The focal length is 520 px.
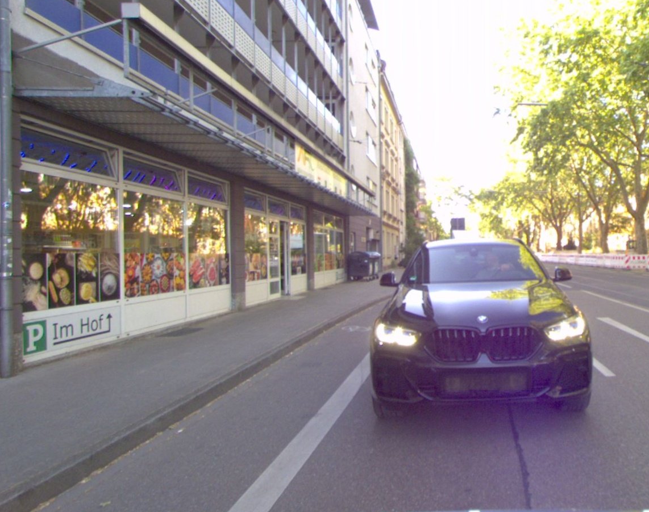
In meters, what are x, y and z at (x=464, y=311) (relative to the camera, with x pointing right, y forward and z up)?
(1.26, 4.44, -0.50)

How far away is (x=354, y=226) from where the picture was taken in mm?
26849

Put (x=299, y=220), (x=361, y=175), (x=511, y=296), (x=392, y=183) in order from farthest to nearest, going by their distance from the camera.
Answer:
(x=392, y=183)
(x=361, y=175)
(x=299, y=220)
(x=511, y=296)

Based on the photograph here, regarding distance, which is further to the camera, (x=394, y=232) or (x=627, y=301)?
(x=394, y=232)

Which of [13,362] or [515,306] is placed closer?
[515,306]

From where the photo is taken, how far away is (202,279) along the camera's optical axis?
11.7m

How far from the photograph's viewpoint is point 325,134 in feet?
71.4

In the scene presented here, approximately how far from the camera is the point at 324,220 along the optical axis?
70.7 feet

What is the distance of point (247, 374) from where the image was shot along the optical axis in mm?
7385

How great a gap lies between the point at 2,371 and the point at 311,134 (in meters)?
16.3

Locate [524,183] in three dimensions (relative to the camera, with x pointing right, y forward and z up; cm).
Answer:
(2810, 6761, 1022)

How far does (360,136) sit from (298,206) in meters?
12.2

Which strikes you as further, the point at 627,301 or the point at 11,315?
the point at 627,301

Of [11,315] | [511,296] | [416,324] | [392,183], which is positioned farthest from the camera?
[392,183]

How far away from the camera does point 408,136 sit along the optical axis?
57131 mm

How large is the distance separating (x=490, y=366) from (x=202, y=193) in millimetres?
10592

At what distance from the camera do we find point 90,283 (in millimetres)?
8517

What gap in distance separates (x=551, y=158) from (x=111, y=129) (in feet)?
135

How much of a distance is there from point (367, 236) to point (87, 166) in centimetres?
2237

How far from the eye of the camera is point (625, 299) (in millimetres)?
13759

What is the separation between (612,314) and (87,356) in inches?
409

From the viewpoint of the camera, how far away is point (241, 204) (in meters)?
13.3

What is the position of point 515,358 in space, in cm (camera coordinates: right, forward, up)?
(156, 395, -84)
